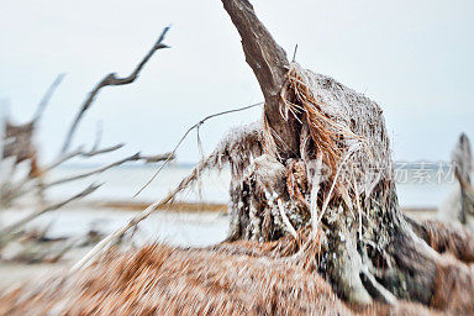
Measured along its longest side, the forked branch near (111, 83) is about 1.2 metres.
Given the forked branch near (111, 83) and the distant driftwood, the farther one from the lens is the forked branch.
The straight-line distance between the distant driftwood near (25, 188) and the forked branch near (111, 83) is 1.1 metres.
